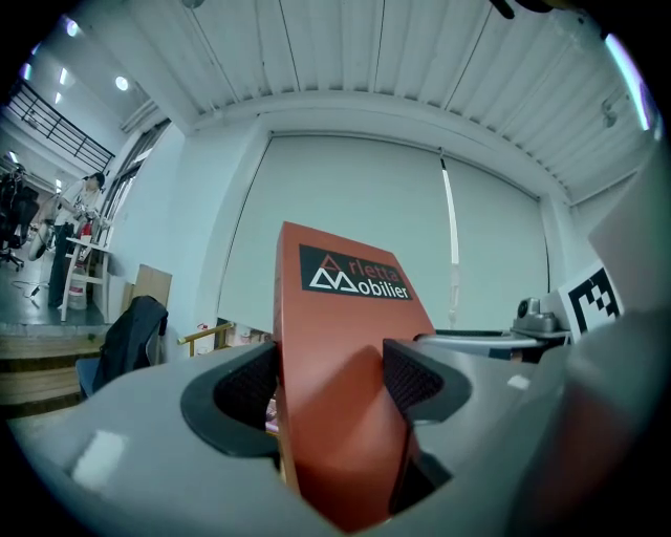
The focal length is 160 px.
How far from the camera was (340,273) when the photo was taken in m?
0.120

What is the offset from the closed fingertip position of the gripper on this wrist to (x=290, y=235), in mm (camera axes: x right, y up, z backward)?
(-40, 77, -13)

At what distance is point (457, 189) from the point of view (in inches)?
43.54

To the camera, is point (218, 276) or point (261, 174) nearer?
point (218, 276)

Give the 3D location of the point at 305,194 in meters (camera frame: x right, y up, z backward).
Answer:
(-0.197, 0.543, -1.149)

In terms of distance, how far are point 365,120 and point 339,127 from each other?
0.847 feet

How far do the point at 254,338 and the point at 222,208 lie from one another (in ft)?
3.968

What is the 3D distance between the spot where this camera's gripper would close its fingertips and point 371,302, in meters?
0.034

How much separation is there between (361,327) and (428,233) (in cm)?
121.0

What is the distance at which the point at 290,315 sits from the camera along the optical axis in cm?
9.0

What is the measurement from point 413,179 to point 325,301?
1439mm

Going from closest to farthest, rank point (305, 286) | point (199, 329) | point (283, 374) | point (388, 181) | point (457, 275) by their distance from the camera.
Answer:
point (283, 374) < point (305, 286) < point (199, 329) < point (457, 275) < point (388, 181)

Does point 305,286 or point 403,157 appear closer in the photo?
point 305,286

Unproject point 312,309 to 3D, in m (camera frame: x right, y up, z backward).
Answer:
(-0.012, -0.029, -0.097)

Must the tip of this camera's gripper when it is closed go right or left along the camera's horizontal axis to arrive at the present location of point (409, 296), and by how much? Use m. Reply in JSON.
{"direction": "right", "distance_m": 0.064}

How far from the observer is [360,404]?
73 millimetres

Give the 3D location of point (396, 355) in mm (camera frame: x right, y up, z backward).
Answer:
(35, -49, -75)

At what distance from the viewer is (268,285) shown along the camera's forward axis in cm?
104.2

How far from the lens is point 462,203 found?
1080 millimetres

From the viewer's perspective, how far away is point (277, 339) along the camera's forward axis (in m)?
0.086

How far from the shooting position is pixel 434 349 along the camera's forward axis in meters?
0.062

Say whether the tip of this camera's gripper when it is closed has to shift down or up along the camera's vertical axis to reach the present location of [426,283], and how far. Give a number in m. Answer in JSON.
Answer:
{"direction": "down", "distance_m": 0.078}

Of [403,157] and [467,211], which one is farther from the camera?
[403,157]

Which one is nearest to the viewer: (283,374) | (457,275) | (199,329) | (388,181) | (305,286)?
(283,374)

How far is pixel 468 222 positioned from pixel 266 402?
159.2 centimetres

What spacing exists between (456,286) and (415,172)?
99.0 cm

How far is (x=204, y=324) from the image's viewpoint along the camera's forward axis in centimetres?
91.5
